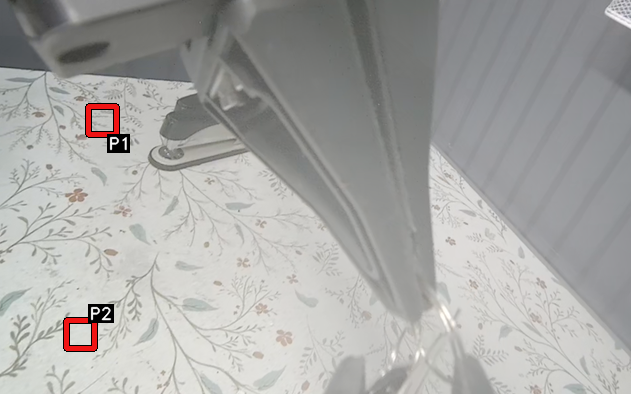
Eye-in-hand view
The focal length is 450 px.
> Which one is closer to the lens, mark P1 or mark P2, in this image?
mark P2
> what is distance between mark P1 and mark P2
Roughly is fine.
30 cm
